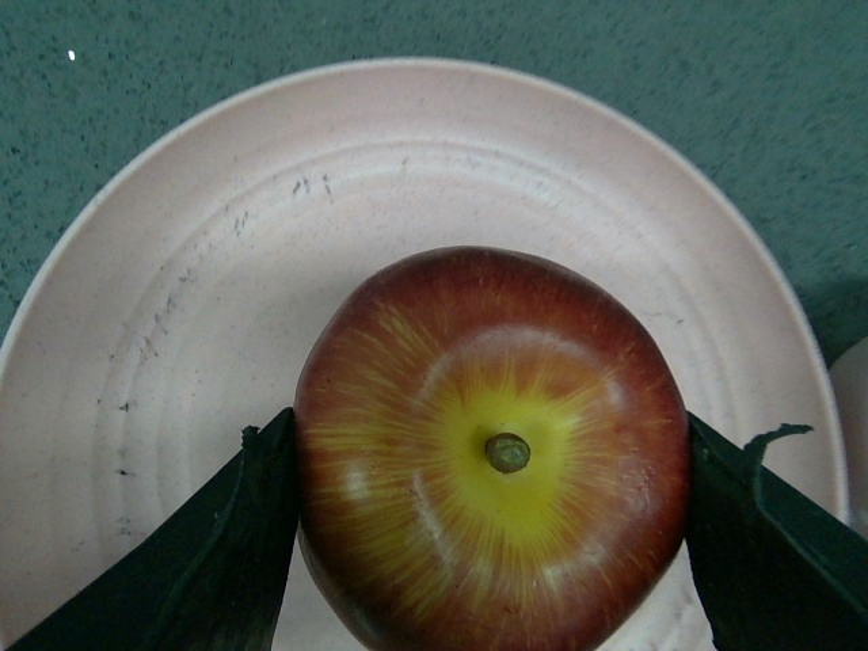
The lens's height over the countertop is 0.168 meters.
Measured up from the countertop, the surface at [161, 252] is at 0.017 meters.
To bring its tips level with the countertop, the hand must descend 0.068 meters.
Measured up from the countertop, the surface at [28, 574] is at 0.021 meters.
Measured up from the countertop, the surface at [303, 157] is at 0.018 meters.
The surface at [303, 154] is 0.018 meters above the countertop.
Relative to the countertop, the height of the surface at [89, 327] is 0.019 meters.
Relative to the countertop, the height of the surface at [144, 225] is 0.022 meters.
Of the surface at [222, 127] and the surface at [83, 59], the surface at [222, 127] is higher.
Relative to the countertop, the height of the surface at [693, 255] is 0.020 meters.
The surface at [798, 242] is 0.000 meters above the countertop.
